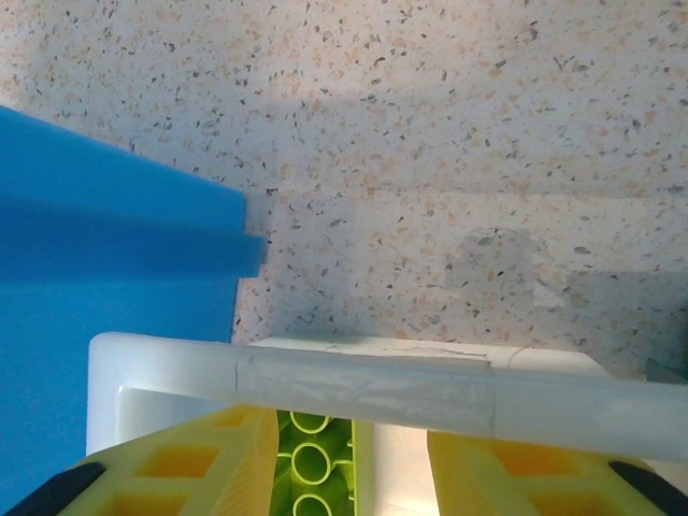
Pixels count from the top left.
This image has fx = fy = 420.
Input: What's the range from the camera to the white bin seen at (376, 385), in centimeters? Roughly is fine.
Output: around 7 cm
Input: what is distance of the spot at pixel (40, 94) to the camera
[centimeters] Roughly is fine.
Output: around 20 cm
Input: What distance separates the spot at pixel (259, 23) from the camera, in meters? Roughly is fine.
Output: around 0.17 m
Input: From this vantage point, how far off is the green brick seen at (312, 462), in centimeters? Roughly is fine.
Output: around 13 cm
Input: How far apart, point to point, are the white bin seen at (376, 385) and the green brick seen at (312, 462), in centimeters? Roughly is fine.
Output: around 7 cm
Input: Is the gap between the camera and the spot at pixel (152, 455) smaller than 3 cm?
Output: no
